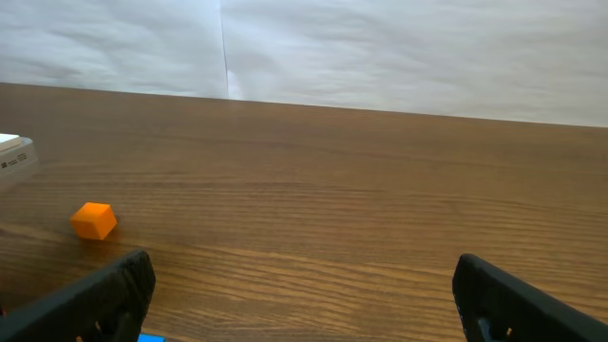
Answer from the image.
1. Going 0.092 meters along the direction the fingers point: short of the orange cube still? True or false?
True.
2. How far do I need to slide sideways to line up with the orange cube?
Left 0.215 meters.
